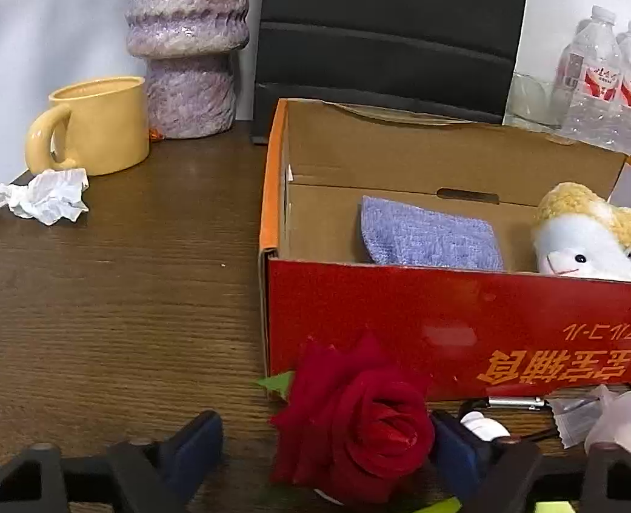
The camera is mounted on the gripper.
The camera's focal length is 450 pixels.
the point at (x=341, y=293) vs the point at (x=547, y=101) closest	the point at (x=341, y=293)
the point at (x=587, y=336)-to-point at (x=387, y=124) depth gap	0.18 metres
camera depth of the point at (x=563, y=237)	0.23 metres
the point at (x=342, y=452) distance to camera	0.12 metres
